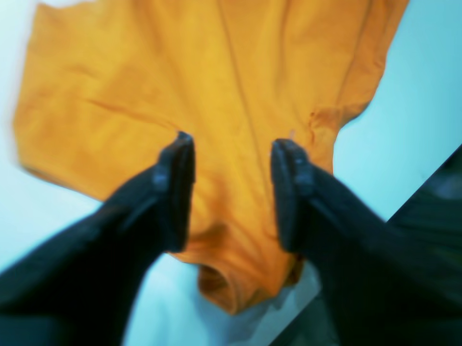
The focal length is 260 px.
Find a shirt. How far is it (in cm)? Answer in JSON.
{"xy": [211, 72], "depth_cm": 25.9}
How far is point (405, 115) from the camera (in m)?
0.28
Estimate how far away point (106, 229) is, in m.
0.07
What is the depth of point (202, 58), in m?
0.26
